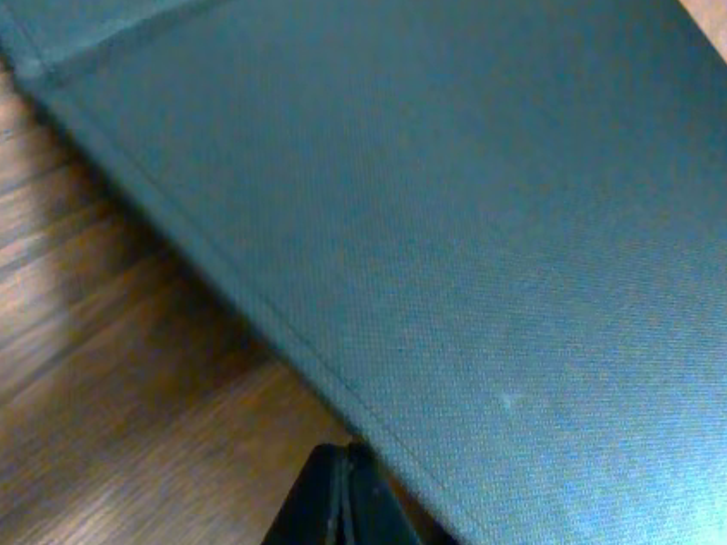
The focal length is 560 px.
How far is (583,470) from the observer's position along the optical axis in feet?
0.355

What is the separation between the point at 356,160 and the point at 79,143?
1.84 inches

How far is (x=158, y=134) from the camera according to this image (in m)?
0.086

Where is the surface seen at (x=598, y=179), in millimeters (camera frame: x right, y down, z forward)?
(57, -23, 137)

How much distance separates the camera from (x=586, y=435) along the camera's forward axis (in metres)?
0.111

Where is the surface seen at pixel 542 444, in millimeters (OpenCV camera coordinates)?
(33, 32, 105)

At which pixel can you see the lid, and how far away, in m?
[482,222], 0.115 m

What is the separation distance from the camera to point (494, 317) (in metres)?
0.108

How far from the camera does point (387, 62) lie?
0.374 ft

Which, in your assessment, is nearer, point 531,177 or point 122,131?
point 122,131

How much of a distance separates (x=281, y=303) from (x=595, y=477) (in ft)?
0.233

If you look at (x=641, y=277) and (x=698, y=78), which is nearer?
(x=641, y=277)

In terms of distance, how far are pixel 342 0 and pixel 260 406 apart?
8.5cm

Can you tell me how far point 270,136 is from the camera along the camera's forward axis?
96 mm

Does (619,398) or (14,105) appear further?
(619,398)

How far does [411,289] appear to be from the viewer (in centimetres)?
10.1

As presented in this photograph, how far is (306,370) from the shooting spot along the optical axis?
0.289 feet

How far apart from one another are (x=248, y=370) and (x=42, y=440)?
0.131ft
